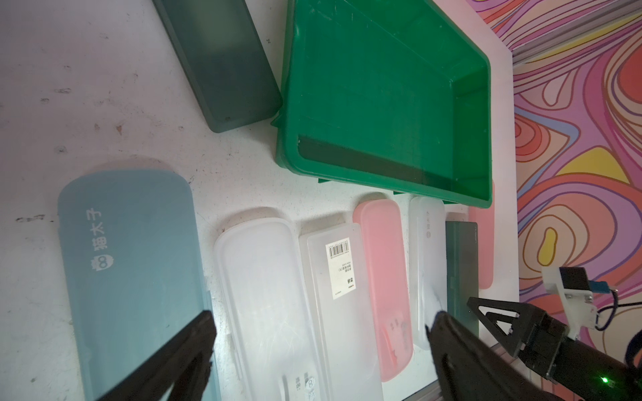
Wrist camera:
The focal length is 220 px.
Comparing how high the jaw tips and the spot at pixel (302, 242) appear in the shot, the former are lower.
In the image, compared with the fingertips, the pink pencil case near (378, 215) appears higher.
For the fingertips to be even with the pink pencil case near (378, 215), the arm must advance 188 mm.
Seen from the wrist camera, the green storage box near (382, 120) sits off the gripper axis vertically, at 35 mm up.
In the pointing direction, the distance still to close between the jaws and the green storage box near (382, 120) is 269 mm.
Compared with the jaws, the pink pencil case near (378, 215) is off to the right.
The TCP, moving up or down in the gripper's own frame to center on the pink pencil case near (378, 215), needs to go 63 mm down.
